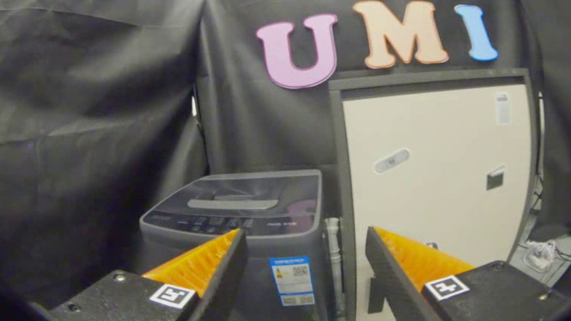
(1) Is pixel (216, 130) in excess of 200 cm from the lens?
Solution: nope
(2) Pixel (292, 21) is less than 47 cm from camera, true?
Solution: nope
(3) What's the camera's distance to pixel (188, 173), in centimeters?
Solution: About 71.8 cm.
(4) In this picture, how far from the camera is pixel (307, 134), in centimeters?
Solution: Approximately 70.9 cm.
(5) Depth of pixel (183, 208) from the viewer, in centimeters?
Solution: It's about 51.5 cm away.
